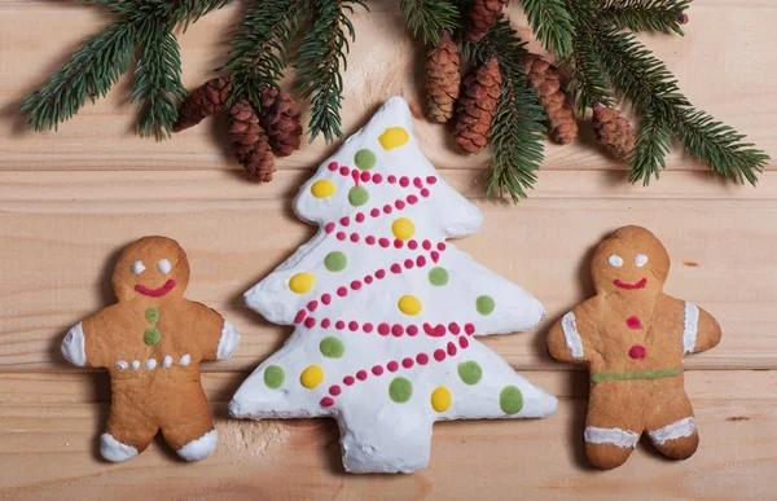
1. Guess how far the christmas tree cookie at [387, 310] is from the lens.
589 mm
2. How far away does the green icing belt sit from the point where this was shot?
591 mm
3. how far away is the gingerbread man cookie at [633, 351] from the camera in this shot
591 mm
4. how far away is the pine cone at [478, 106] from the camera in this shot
590 mm
